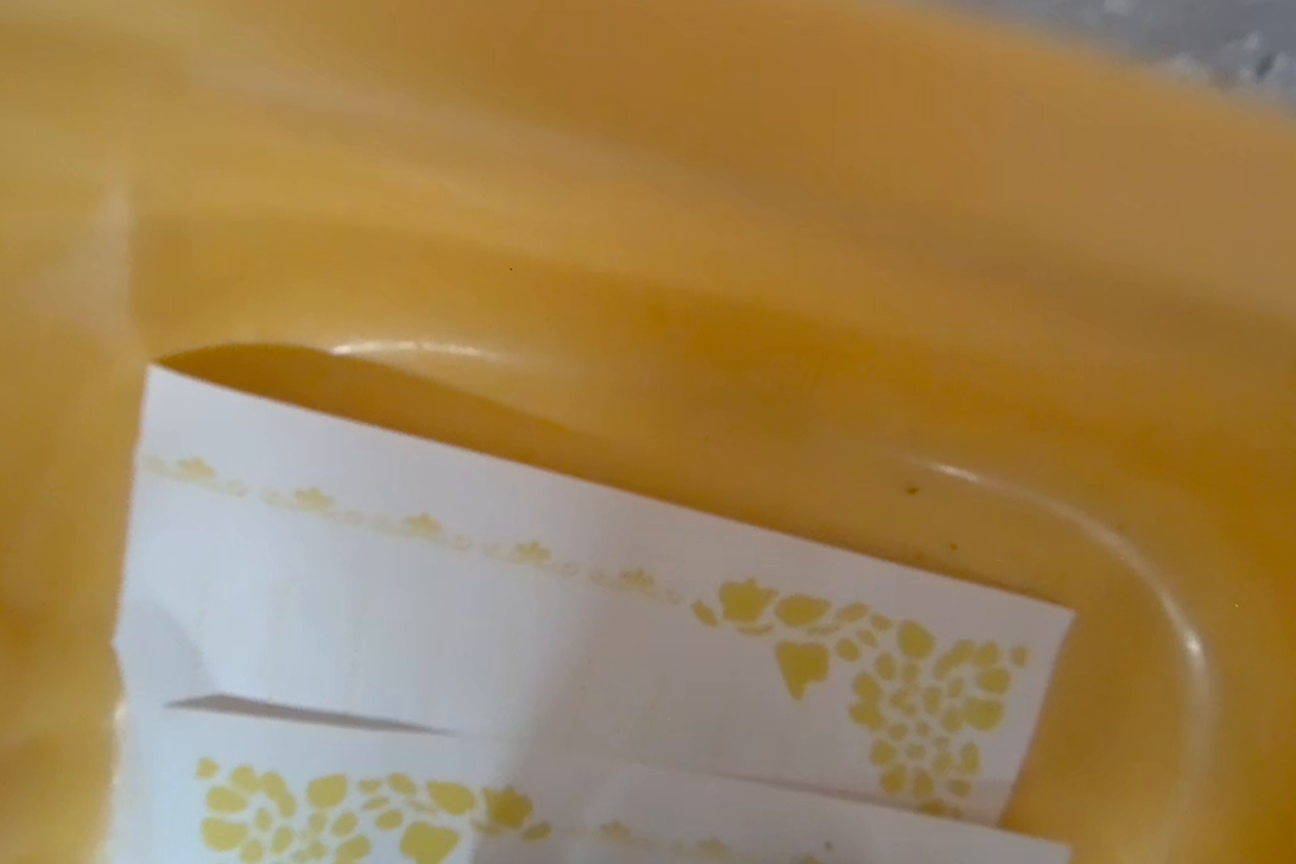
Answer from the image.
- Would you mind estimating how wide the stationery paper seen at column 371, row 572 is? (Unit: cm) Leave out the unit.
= 2.8
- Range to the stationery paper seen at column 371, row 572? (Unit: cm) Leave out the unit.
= 8.5
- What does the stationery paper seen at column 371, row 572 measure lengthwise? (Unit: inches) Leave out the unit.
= 3.9
